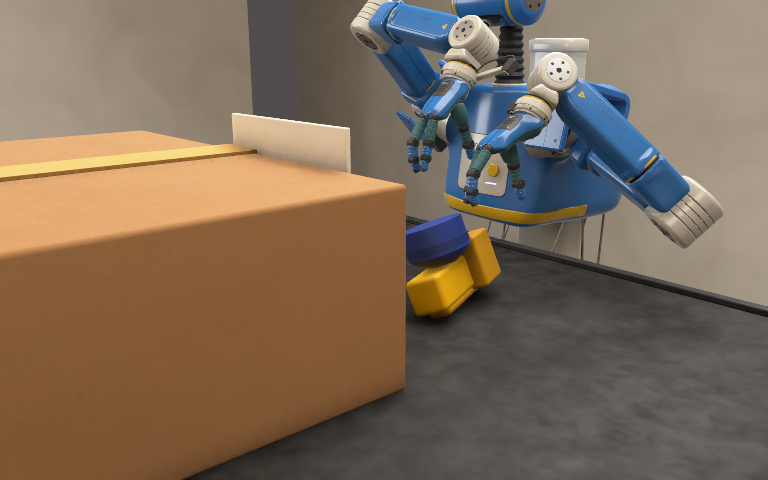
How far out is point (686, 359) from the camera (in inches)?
39.70

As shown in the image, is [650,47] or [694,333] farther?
[650,47]

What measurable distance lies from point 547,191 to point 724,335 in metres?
0.553

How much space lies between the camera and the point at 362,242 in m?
0.823

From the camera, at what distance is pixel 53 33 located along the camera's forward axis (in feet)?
12.353

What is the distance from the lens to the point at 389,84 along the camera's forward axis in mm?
5221

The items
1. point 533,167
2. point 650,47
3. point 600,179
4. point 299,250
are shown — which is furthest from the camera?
point 650,47

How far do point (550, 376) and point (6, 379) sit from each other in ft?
2.143

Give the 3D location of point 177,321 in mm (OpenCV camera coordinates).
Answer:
(-199, 79, 688)

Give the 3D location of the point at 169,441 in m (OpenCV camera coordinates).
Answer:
(-0.213, 0.200, 0.708)

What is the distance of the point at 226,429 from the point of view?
750 millimetres

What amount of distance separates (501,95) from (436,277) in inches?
24.57

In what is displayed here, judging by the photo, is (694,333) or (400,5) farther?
(400,5)

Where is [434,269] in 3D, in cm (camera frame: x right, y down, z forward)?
(8.3, 4.8, 117.2)

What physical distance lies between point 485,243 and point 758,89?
8.742ft

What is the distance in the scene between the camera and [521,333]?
1102 millimetres

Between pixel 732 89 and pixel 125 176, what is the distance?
323.8 centimetres

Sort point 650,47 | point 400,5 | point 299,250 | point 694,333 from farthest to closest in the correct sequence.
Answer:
point 650,47 → point 400,5 → point 694,333 → point 299,250

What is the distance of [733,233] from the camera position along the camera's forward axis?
3.504m

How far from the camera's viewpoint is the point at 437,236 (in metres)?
1.146

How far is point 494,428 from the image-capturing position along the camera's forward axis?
829 mm

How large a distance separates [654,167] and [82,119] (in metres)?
3.534

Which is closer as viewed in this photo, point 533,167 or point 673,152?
point 533,167
